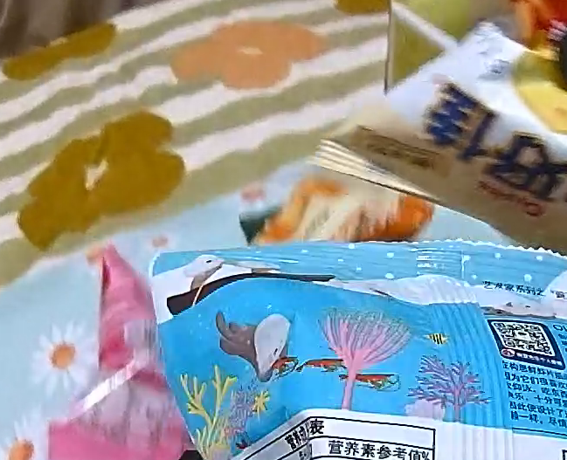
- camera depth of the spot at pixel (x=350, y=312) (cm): 9
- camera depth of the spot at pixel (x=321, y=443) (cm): 7
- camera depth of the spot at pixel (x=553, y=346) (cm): 8
